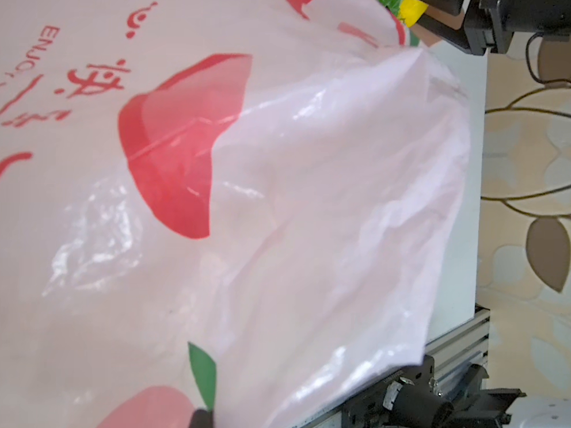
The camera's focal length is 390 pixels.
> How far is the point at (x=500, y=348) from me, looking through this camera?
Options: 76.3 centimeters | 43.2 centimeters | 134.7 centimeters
76.3 centimeters
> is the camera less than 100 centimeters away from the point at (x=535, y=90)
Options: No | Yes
Yes
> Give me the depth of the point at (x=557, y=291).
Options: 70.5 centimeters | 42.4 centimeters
70.5 centimeters
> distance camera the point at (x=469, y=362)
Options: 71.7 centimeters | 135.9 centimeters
71.7 centimeters
